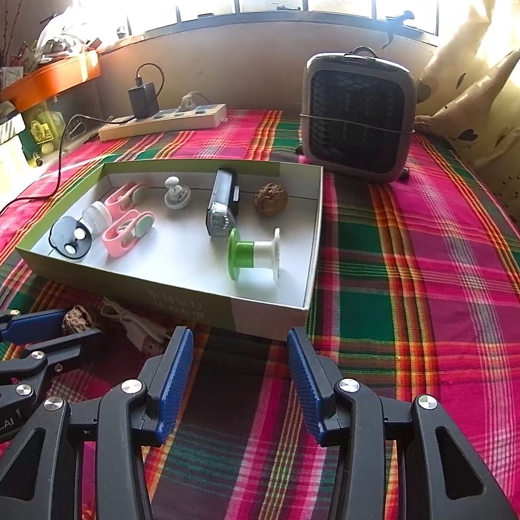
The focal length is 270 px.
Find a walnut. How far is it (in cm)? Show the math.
Pixel: (272, 197)
Endpoints: (256, 209), (285, 190)
Size in pixels = √((285 - 256)² + (209 - 190)²) = 35 px
True size ≈ 2.8 cm
Depth = focal length × true size / size in pixels = 270 × 2.8 / 35 = 21.6 cm
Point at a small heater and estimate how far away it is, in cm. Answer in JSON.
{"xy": [358, 114], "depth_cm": 21.0}
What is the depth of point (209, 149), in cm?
33.9
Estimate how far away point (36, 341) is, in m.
0.14
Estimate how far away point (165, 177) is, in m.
0.26
